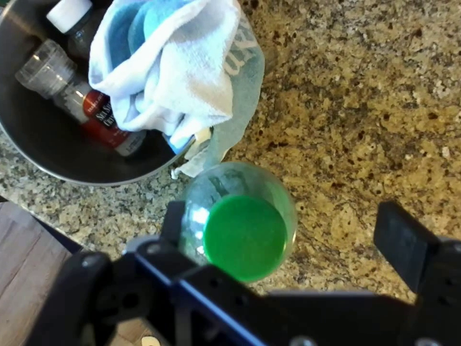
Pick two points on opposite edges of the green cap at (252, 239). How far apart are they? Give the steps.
Real size ≈ 3.9 cm
Edge pixels: (205, 225), (284, 250)
Apparent size = √((284 − 205)² + (250 − 225)²) = 83 px
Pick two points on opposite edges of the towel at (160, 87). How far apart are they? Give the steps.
Real size ≈ 14.6 cm
Edge pixels: (92, 87), (260, 87)
Apparent size = 260 − 92 = 168 px
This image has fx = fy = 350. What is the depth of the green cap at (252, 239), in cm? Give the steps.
Distance = focal length × real size ÷ apparent size = 350 × 3.9 ÷ 83 = 16.4 cm
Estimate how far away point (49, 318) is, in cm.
8.4
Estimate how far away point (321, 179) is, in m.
0.43
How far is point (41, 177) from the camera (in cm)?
42.1
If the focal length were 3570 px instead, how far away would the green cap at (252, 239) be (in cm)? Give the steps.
Distance = focal length × real size ÷ apparent size = 3570 × 3.9 ÷ 83 = 167.7 cm
